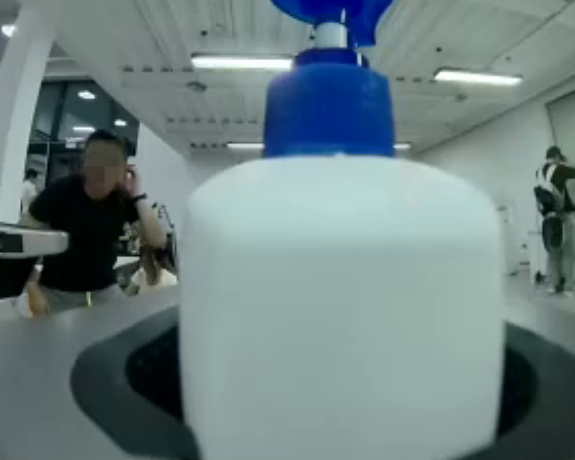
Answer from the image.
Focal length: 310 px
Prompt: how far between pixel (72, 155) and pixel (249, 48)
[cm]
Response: 665 cm

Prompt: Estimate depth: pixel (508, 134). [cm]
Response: 408 cm

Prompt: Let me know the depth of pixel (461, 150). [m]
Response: 5.33 m

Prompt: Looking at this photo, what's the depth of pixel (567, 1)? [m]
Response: 1.53 m

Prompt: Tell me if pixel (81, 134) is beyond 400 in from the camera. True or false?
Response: False

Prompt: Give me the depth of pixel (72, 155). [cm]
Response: 705 cm

